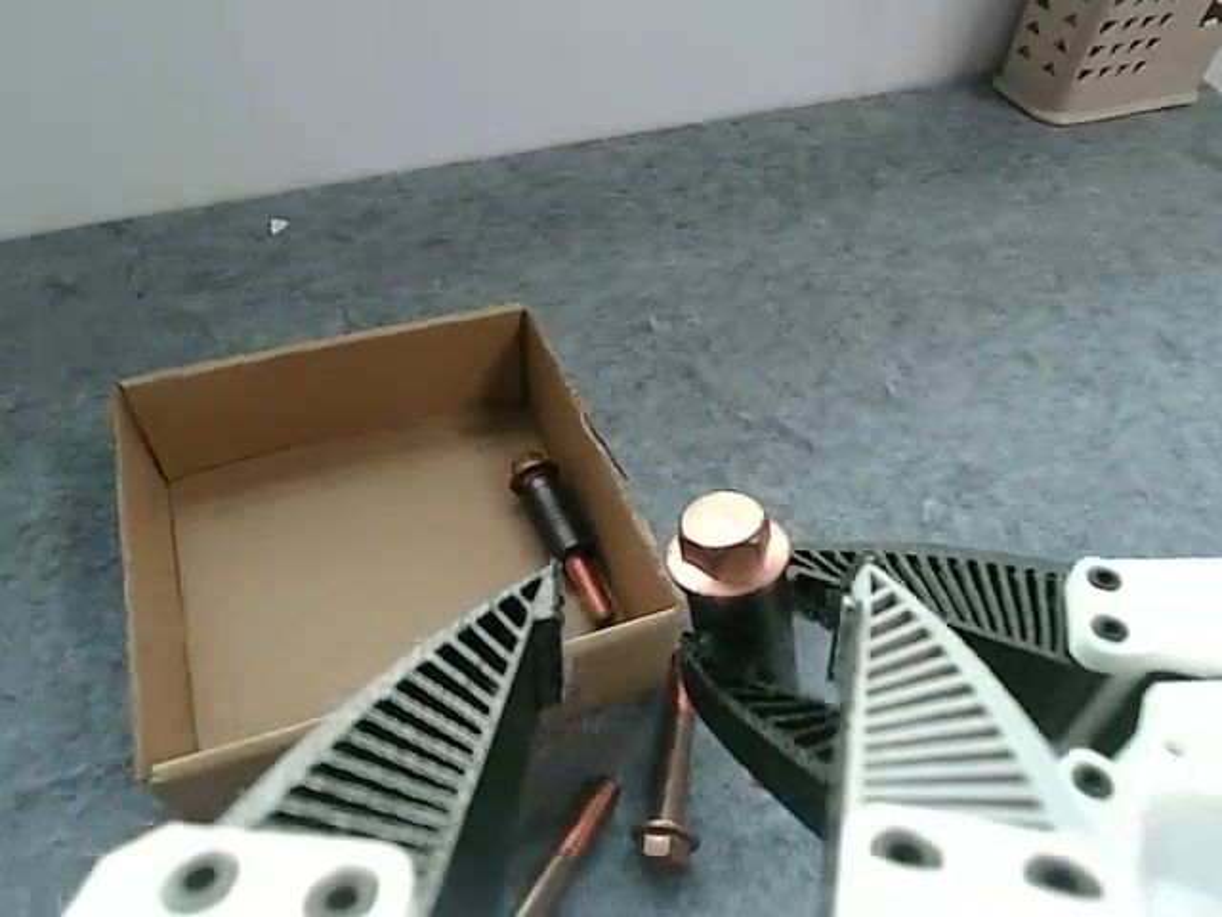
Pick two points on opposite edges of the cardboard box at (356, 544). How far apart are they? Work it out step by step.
Physical size ≈ 15.4 cm
Opposite edges: (127, 610), (615, 470)
Size in pixels = √((615 − 127)² + (610 − 470)²) = 508 px
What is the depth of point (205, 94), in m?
0.417
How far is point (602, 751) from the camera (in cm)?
28.4
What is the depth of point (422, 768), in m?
0.090
